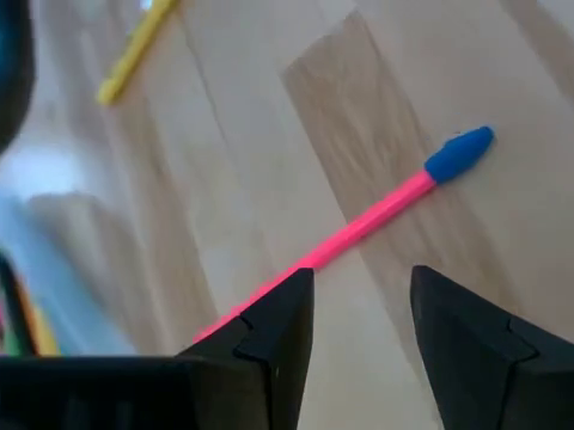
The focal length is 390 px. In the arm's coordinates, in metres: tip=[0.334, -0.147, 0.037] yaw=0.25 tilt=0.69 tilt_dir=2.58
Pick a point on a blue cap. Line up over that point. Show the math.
Blue cap: pixel (465, 148)
Where the gripper would land: (413, 282)
Error right in the picture ≈ 0.023 m
Error up in the picture ≈ 0.047 m
Picture right, in the arm's axes = (cos(yaw), sin(yaw)) = (cos(0.25), sin(0.25)) = (0.969, 0.247)
Picture up, in the arm's axes = (-sin(yaw), cos(yaw)) = (-0.247, 0.969)
Move = error right * picture right + error up * picture up = 0.023 * (0.969, 0.247) + 0.047 * (-0.247, 0.969) = (0.011, 0.051) m
Target = tip + move = (0.334, -0.147) + (0.011, 0.051) = (0.345, -0.096) m
Length of the move = sqrt(0.011^2 + 0.051^2) = 0.052 m
Lined up already (within 0.02 m)? 0.052 >= 0.02, so no
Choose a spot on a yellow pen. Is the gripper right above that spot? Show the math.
Yellow pen: pixel (141, 36)
Where the gripper would land: (413, 282)
Error right in the picture ≈ -0.161 m
Error up in the picture ≈ 0.146 m
Picture right, in the arm's axes = (cos(yaw), sin(yaw)) = (cos(0.25), sin(0.25)) = (0.969, 0.247)
Picture up, in the arm's axes = (-sin(yaw), cos(yaw)) = (-0.247, 0.969)
Move = error right * picture right + error up * picture up = -0.161 * (0.969, 0.247) + 0.146 * (-0.247, 0.969) = (-0.192, 0.102) m
Target = tip + move = (0.334, -0.147) + (-0.192, 0.102) = (0.142, -0.045) m
Length of the move = sqrt((-0.192)^2 + 0.102^2) = 0.217 m
Lined up (within 0.02 m)? 0.217 >= 0.02, so no
